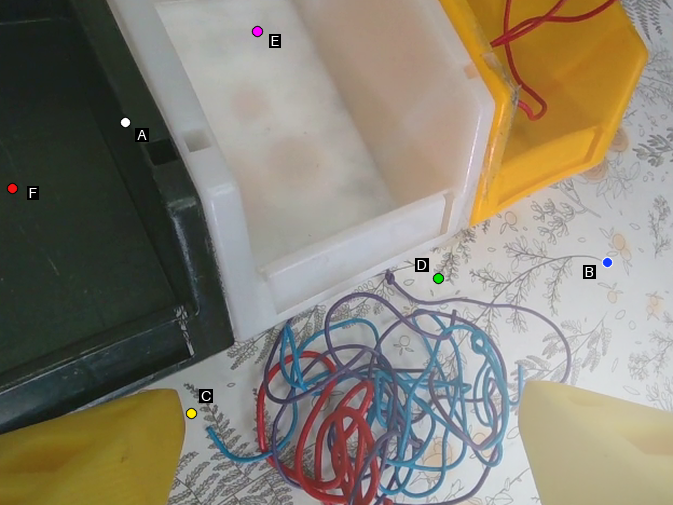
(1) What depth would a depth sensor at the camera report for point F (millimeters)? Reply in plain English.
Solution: Somewhere near 166 millimetres.
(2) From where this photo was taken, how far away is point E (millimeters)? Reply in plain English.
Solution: 226 millimetres from the camera.
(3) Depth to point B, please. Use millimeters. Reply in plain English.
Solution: I'd say 277 millimetres.
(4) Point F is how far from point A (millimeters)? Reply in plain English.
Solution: 86 millimetres or so.
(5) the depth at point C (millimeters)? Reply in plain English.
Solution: It's roughly 171 millimetres from the lens.
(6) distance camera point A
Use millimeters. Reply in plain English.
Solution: Looks like 117 millimetres.
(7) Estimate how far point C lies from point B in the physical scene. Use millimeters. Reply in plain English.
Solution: Looks like 270 millimetres.
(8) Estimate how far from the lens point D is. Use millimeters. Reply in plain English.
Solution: Maybe 228 millimetres.
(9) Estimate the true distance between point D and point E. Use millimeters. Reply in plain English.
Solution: roughly 166 millimetres
